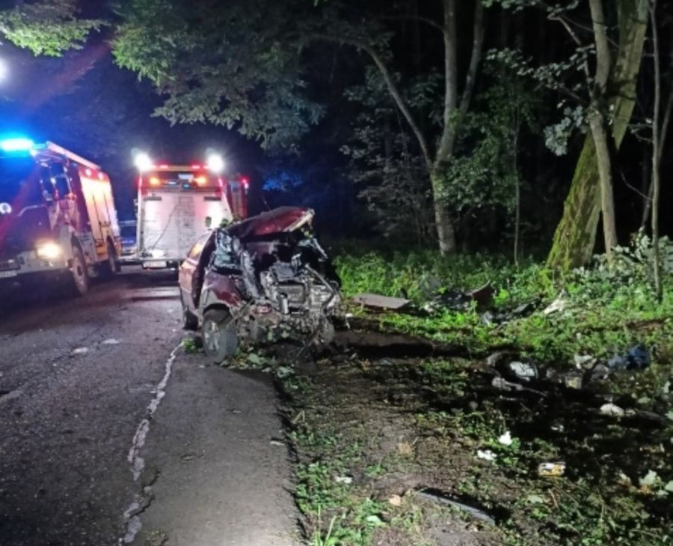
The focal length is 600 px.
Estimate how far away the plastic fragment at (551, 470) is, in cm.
436.3
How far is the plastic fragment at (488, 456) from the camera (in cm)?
465.8
